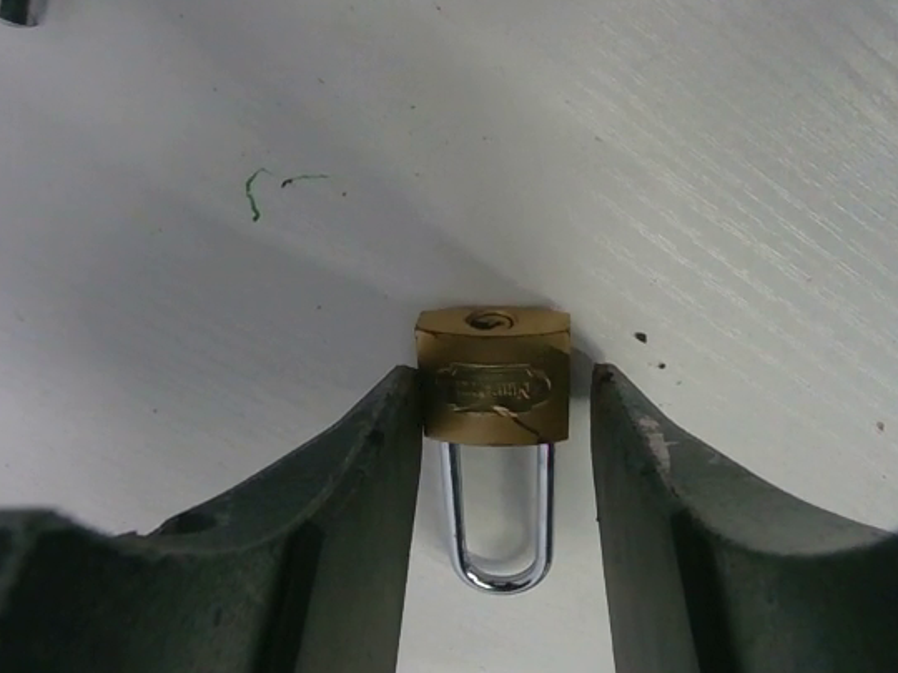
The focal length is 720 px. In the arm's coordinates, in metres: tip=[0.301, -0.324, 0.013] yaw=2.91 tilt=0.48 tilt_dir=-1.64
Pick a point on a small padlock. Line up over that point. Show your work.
Small padlock: pixel (491, 349)
Spot straight below the gripper: (505, 376)
Offset right in the image ≈ -0.002 m
Offset up in the image ≈ 0.011 m
Image right, in the arm's axes = (cos(yaw), sin(yaw)) = (cos(2.91), sin(2.91)) = (-0.973, 0.230)
Image up, in the arm's axes = (-sin(yaw), cos(yaw)) = (-0.230, -0.973)
Move = offset right × image right + offset up × image up = -0.002 × (-0.973, 0.230) + 0.011 × (-0.230, -0.973) = (-0.001, -0.011) m
Goal = tip + move = (0.301, -0.324) + (-0.001, -0.011) = (0.300, -0.335) m
Distance to move = √((-0.001)² + (-0.011)²) = 0.011 m
Lined up before the move (within 0.02 m)? 0.011 < 0.02, so yes
